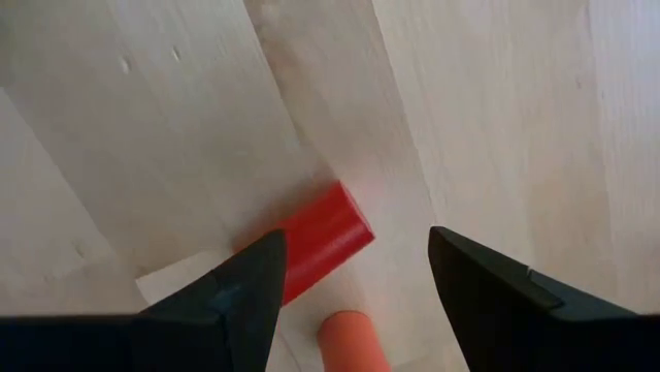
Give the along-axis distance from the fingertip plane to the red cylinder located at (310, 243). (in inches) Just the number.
0.8
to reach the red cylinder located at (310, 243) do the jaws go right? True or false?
false
